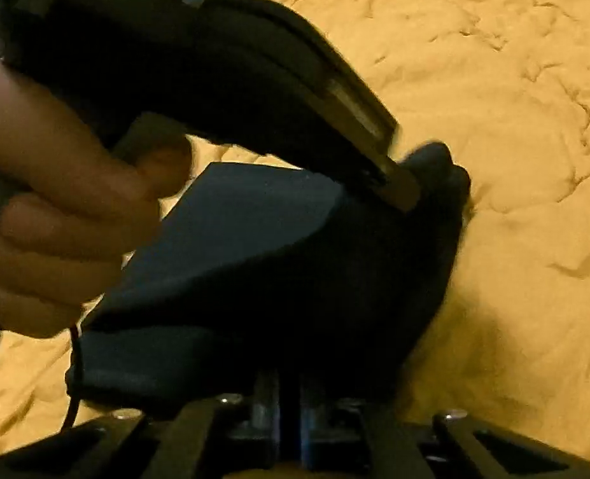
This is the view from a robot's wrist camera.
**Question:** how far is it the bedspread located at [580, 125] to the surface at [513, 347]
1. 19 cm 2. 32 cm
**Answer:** 1

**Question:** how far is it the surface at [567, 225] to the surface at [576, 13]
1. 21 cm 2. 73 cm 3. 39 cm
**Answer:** 3

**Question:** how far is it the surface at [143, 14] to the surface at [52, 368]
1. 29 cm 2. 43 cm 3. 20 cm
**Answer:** 1

